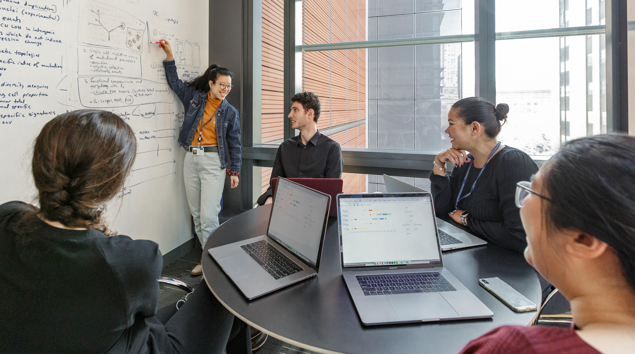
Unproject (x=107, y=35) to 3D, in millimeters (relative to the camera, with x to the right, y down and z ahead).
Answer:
(-1460, -982, 2285)

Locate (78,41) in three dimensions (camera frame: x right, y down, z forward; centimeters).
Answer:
(-150, -86, 207)

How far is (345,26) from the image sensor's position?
163 inches

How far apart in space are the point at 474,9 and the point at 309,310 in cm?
296

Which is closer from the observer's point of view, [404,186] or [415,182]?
[404,186]

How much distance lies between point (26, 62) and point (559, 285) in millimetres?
2455

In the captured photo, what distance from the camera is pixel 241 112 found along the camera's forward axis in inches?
136

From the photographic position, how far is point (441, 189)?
2.04 metres

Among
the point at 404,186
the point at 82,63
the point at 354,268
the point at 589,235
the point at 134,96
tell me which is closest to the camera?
the point at 589,235

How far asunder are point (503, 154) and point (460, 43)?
1.69 m

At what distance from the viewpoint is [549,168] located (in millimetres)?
549

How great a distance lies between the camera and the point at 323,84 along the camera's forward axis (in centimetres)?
395

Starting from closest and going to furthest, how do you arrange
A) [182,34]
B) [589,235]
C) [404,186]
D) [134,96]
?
[589,235] < [404,186] < [134,96] < [182,34]

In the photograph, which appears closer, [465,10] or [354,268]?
[354,268]

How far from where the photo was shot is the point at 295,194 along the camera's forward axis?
129 centimetres

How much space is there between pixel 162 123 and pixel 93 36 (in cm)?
82

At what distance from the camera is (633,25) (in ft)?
7.76

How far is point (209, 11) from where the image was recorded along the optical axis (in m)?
3.40

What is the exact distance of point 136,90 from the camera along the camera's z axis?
2.55 m

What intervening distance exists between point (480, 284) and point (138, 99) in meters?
2.62

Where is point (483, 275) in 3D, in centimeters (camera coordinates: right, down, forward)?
(59, 35, 117)

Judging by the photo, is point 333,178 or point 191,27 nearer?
point 333,178

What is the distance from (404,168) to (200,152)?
185 cm
